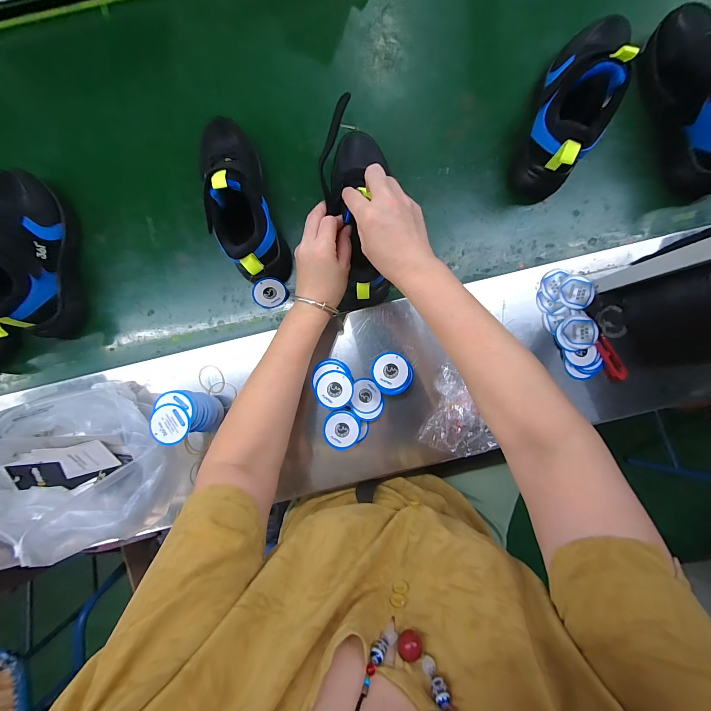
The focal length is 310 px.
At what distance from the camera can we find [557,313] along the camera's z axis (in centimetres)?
44.4

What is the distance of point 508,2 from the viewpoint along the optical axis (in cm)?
47.8

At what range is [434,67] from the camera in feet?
1.573

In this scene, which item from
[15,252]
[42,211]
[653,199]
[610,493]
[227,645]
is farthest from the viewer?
[653,199]

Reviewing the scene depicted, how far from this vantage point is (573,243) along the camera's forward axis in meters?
0.470

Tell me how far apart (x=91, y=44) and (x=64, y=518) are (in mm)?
669

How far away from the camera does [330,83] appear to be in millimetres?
471

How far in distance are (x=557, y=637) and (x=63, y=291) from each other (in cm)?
65.9

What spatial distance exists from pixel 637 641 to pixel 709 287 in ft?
1.258

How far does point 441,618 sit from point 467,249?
1.468ft

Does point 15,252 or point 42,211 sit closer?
point 15,252

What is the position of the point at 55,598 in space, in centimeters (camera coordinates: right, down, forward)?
(-93.3, 75.5, 96.1)

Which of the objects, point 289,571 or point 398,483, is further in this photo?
point 398,483

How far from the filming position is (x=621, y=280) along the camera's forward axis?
1.334 feet

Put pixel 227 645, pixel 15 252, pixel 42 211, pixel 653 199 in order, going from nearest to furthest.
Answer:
pixel 227 645 < pixel 15 252 < pixel 42 211 < pixel 653 199

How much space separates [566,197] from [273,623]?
63.0 cm

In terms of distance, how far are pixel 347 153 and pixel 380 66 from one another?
0.552ft

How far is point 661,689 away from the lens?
151mm

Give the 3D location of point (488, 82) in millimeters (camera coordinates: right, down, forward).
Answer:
(204, -417, 473)

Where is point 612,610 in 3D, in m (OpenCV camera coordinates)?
(0.151, 0.150, 0.181)

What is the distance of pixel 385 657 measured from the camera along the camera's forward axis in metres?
0.203

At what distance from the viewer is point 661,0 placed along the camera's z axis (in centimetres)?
47.8

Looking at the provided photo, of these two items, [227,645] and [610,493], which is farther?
[610,493]
